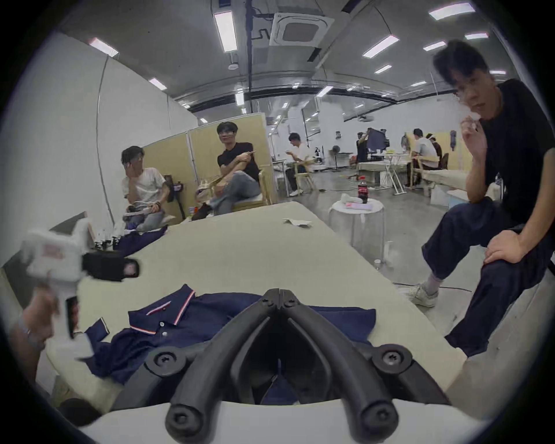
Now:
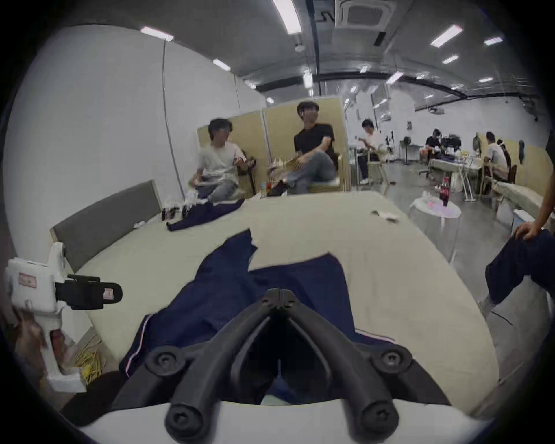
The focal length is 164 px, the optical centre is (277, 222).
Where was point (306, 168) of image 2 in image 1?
[227, 189]
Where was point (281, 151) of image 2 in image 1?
[208, 171]
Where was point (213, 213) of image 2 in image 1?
[141, 242]
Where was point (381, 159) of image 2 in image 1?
[308, 169]
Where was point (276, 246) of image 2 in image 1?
[188, 268]
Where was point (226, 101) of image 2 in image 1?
[157, 123]
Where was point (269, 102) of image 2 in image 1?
[202, 122]
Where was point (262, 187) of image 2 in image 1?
[190, 211]
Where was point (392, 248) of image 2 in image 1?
[299, 253]
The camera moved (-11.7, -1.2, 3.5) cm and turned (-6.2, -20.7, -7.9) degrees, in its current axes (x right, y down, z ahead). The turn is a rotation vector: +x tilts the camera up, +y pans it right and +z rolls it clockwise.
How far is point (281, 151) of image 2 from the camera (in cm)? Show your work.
Match in image 1: (208, 171)
Lens distortion: too large to triangulate
Depth by eye ~ 197.5 cm
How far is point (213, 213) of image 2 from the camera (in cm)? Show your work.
Match in image 1: (141, 242)
Lens distortion: too large to triangulate
Depth by eye ~ 92.5 cm
